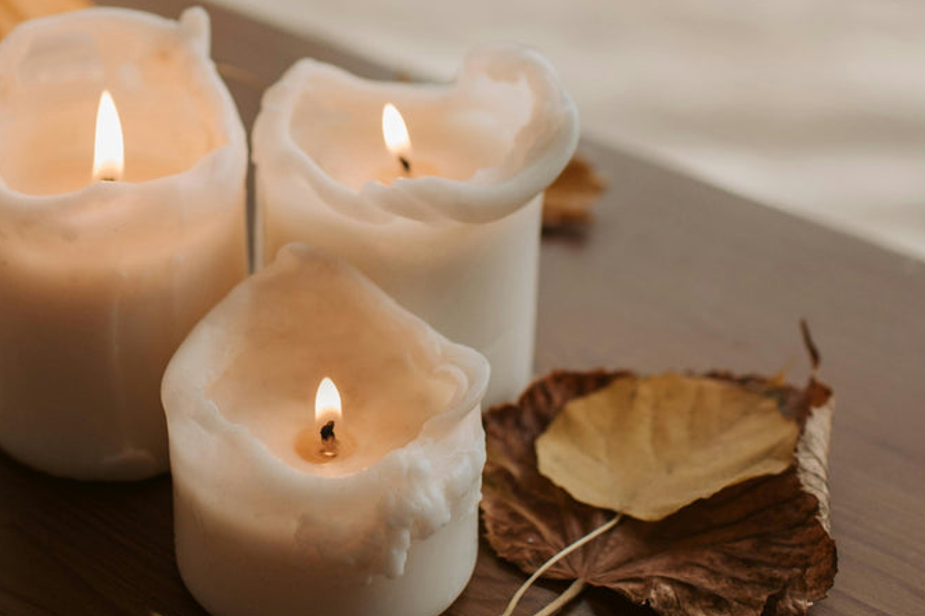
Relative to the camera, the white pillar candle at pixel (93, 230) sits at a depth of 64.2 cm.
